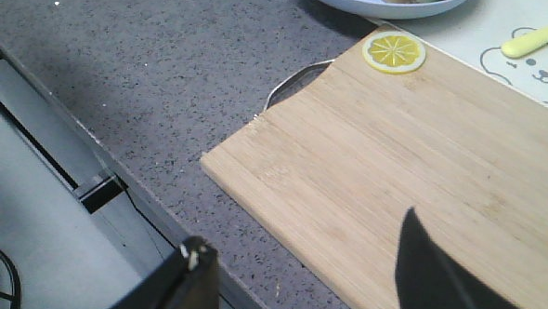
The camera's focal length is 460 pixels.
Relative to my fingers, the cutting board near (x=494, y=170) is on my right.
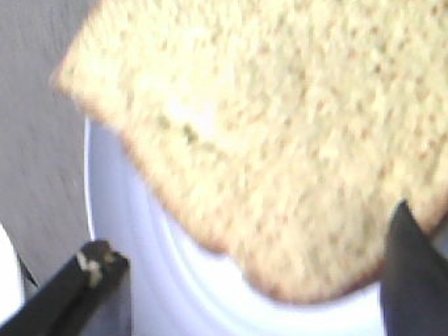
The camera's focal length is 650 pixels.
Relative to my fingers, the bread is on my right.
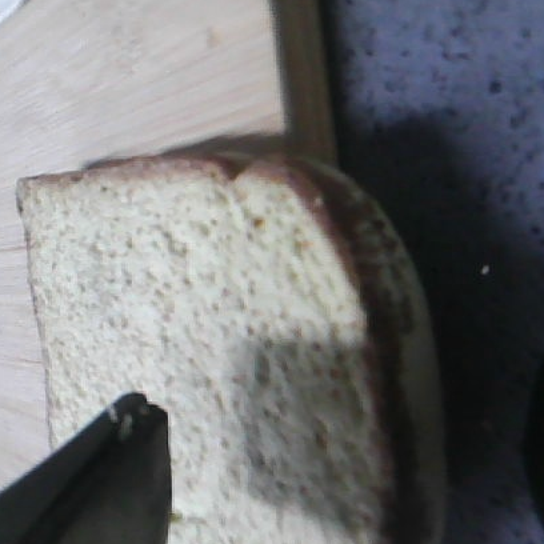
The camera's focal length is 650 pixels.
Relative to my fingers, the wooden cutting board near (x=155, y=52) is on my left.
